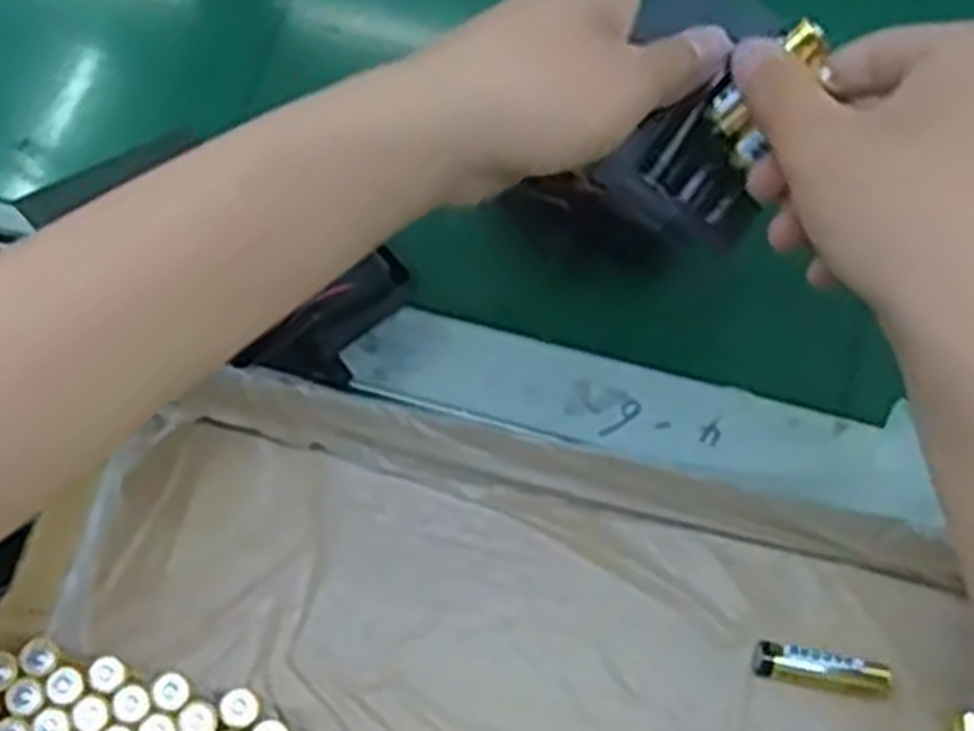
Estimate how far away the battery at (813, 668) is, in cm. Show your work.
Edge pixels: (753, 656), (893, 683)
Actual size ≈ 5.4 cm
Size in pixels = √((893 − 753)² + (683 − 656)²) = 143 px
Focal length ≈ 1140 px
Distance = focal length × actual size ÷ size in pixels = 1140 × 5.4 ÷ 143 = 43.0 cm
